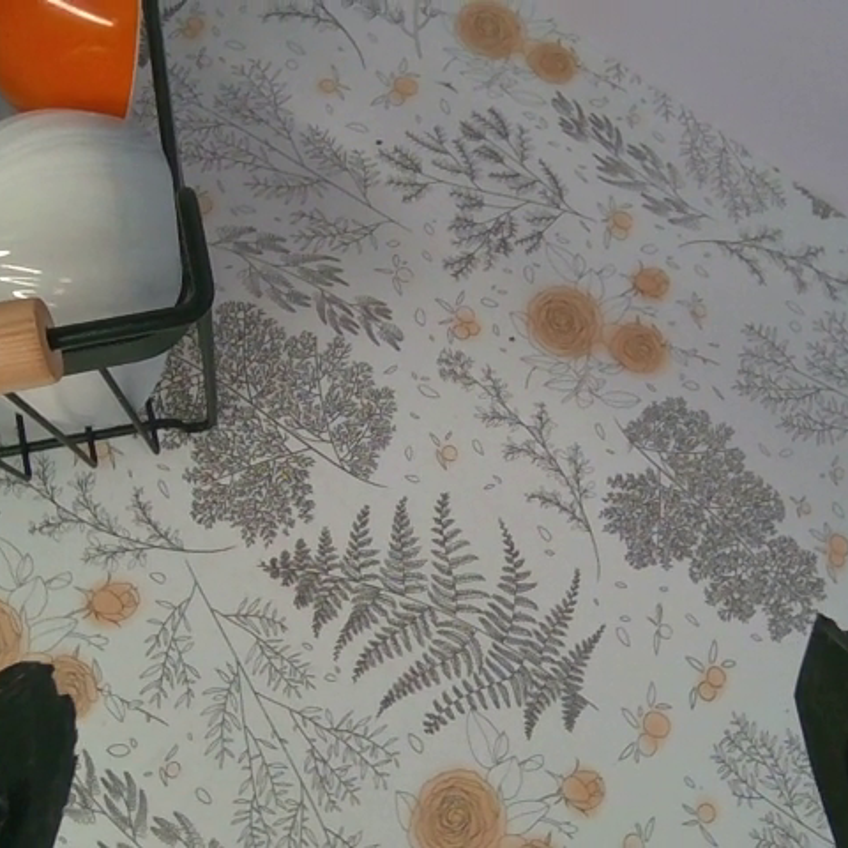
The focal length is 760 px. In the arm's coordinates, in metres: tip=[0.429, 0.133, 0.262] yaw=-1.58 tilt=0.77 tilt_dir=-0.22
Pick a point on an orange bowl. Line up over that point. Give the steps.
Orange bowl: pixel (53, 52)
Going straight down, the gripper lands at: (329, 681)
Offset right in the picture ≈ -0.118 m
Offset up in the picture ≈ 0.227 m
Picture right, in the arm's axes = (cos(yaw), sin(yaw)) = (cos(-1.58), sin(-1.58)) = (-0.009, -1.000)
Picture up, in the arm's axes = (-sin(yaw), cos(yaw)) = (1.000, -0.009)
Move = offset right × picture right + offset up × picture up = -0.118 × (-0.009, -1.000) + 0.227 × (1.000, -0.009) = (0.228, 0.116) m
Goal = tip + move = (0.429, 0.133) + (0.228, 0.116) = (0.657, 0.249) m
Distance to move = √(0.228² + 0.116²) = 0.256 m
Lined up to begin with (within 0.02 m)? 0.256 ≥ 0.02, so no
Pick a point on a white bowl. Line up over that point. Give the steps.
White bowl: pixel (37, 219)
Going straight down, the gripper lands at: (329, 681)
Offset right in the picture ≈ -0.103 m
Offset up in the picture ≈ 0.138 m
Picture right, in the arm's axes = (cos(yaw), sin(yaw)) = (cos(-1.58), sin(-1.58)) = (-0.009, -1.000)
Picture up, in the arm's axes = (-sin(yaw), cos(yaw)) = (1.000, -0.009)
Move = offset right × picture right + offset up × picture up = -0.103 × (-0.009, -1.000) + 0.138 × (1.000, -0.009) = (0.139, 0.102) m
Goal = tip + move = (0.429, 0.133) + (0.139, 0.102) = (0.568, 0.235) m
Distance to move = √(0.139² + 0.102²) = 0.172 m
Lined up to begin with (within 0.02 m)? 0.172 ≥ 0.02, so no
